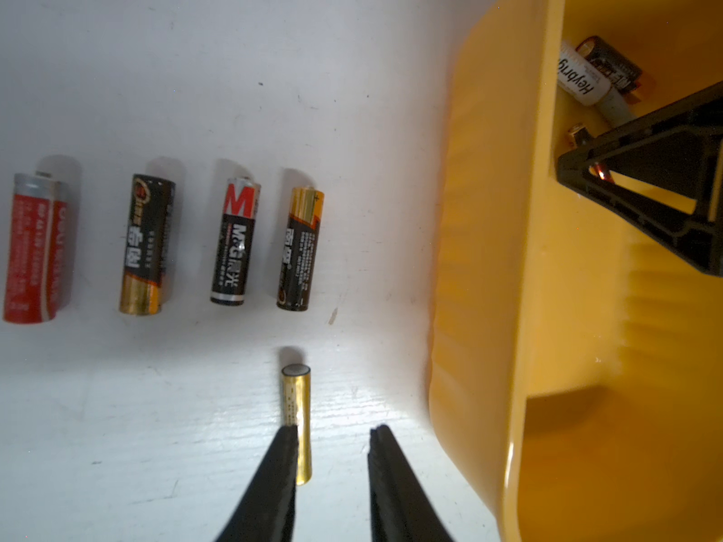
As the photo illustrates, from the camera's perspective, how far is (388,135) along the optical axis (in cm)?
14.6

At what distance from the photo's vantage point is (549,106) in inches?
3.70

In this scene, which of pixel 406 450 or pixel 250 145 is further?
pixel 406 450

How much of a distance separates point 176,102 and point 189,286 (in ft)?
0.228

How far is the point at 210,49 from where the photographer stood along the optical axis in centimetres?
11.7

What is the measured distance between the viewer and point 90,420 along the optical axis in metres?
0.114

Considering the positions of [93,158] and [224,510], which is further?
[224,510]

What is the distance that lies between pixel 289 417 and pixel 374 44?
16.2cm

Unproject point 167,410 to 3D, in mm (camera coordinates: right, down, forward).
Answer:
(-83, 55, 124)

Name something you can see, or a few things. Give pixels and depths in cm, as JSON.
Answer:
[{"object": "slim gold battery", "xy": [296, 403], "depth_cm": 13.0}]

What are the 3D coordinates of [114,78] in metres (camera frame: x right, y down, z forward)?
(-0.094, -0.068, 0.106)

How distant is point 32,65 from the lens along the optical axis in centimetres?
9.7

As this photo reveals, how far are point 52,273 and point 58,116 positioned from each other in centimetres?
5.4

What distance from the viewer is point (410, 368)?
0.534 feet

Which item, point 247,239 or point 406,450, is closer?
point 247,239

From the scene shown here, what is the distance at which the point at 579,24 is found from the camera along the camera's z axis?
0.171 m

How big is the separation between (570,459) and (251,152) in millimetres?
237

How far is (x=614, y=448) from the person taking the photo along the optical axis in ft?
0.642
